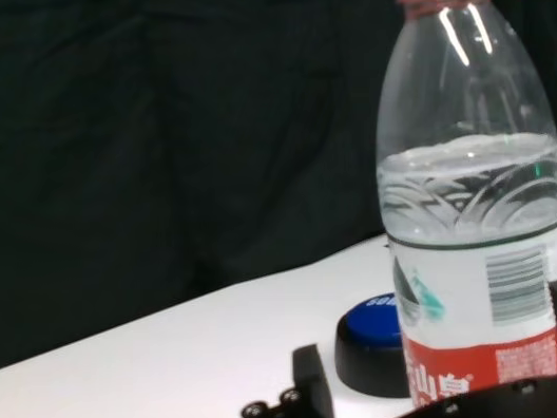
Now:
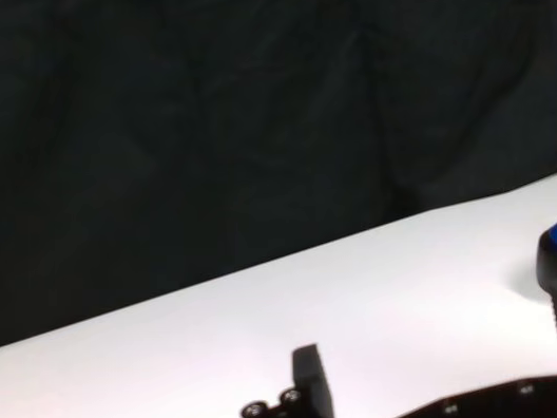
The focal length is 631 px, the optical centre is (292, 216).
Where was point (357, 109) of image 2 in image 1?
[152, 176]
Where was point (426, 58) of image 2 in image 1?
[226, 126]
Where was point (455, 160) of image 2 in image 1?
[258, 232]
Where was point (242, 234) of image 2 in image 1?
[9, 322]
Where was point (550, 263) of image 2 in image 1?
[348, 355]
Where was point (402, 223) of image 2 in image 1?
[204, 300]
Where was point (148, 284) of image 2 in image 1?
out of view
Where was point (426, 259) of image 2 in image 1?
[226, 345]
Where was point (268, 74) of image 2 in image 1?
[43, 135]
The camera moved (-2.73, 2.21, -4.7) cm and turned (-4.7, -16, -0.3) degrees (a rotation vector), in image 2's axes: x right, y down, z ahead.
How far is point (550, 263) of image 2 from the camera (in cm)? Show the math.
Same point in image 1: (348, 355)
Lens distortion: small
With the camera's turn undone = (348, 355) rotated by (4.7, 16, 0.3) degrees = (532, 309)
Parallax in y = 309 - 263 = 46 px
Pixels from centre = 309 - 216 = 93 px
Depth = (focal length * move down - pixels from centre * move ahead) / parallax = (631 * 2.21 - 93 * (-4.7)) / 46 = (1394.51 - (-437.1)) / 46 = 1831.61 / 46 = 39.8 cm
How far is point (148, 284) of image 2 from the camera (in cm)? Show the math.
Same point in image 1: out of view, so can't triangulate
Estimated depth: about 58.8 cm
